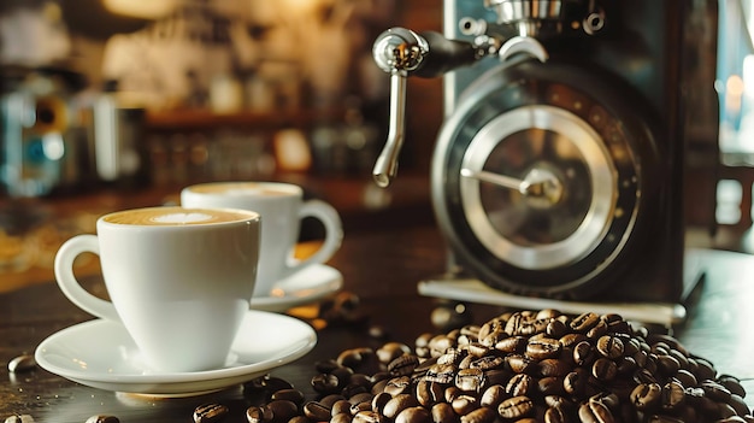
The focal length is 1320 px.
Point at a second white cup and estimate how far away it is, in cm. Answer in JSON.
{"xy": [274, 223], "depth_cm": 87.3}
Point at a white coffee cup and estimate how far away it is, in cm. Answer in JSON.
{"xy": [170, 280], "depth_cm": 68.5}
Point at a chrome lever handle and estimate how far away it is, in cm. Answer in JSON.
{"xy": [399, 66], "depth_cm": 76.2}
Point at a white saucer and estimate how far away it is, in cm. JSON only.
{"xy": [127, 371], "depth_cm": 70.7}
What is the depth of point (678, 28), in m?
0.80
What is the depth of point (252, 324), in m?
0.77
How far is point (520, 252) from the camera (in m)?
0.83
